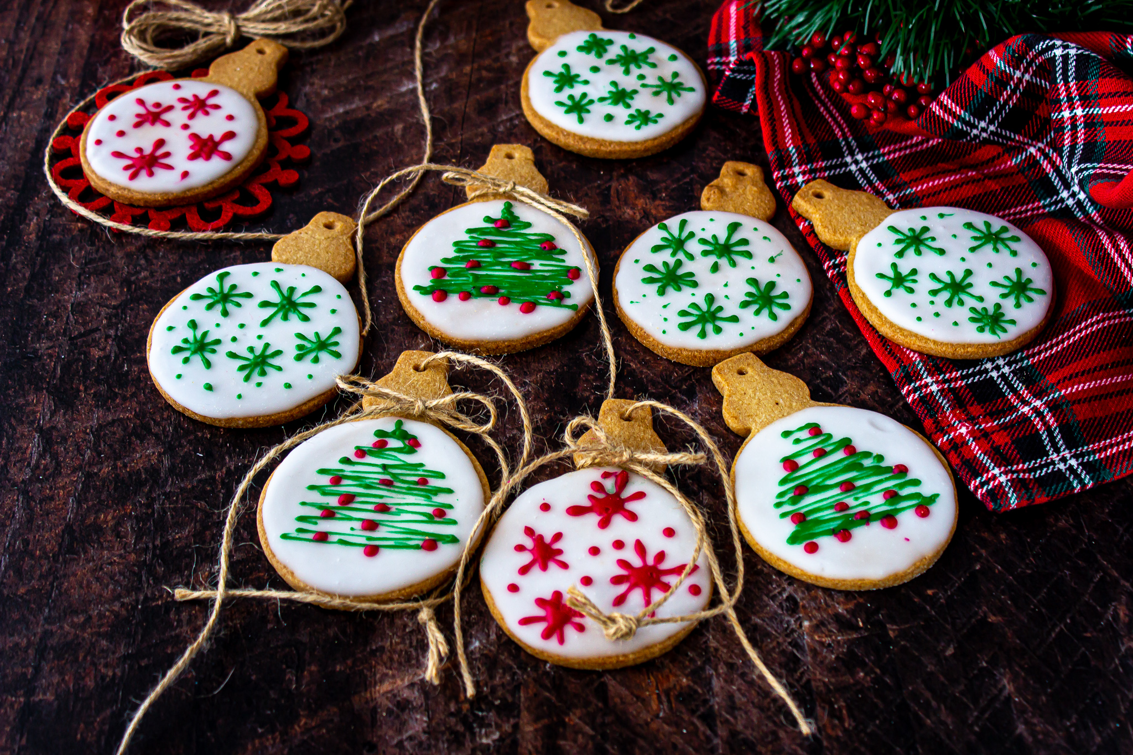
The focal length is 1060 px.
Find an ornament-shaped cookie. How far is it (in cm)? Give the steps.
Pixel: (594, 558)
Edge pixels: (535, 653), (664, 447)
Apparent size = √((664 − 535)² + (653 − 447)²) = 243 px
Physical size ≈ 6.9 cm
Depth = focal length × physical size / apparent size = 1060 × 6.9 / 243 = 30.1 cm
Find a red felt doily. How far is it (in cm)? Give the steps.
Pixel: (203, 209)
Edge pixels: (51, 171), (310, 155)
Apparent size = √((310 − 51)² + (171 − 155)²) = 259 px
Physical size ≈ 9.5 cm
Depth = focal length × physical size / apparent size = 1060 × 9.5 / 259 = 38.9 cm
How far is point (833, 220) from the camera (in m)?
0.367
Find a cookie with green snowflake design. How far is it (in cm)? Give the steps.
Pixel: (936, 272)
Edge pixels: (795, 208), (1045, 322)
Apparent size = √((1045 − 795)² + (322 − 208)²) = 275 px
Physical size ≈ 9.1 cm
Depth = focal length × physical size / apparent size = 1060 × 9.1 / 275 = 35.1 cm
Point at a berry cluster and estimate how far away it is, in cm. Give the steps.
Pixel: (863, 77)
Edge pixels: (806, 44), (923, 110)
Apparent size = √((923 − 806)² + (110 − 44)²) = 134 px
Physical size ≈ 4.9 cm
Depth = focal length × physical size / apparent size = 1060 × 4.9 / 134 = 38.8 cm
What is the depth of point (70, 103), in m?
0.411
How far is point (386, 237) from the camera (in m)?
0.378
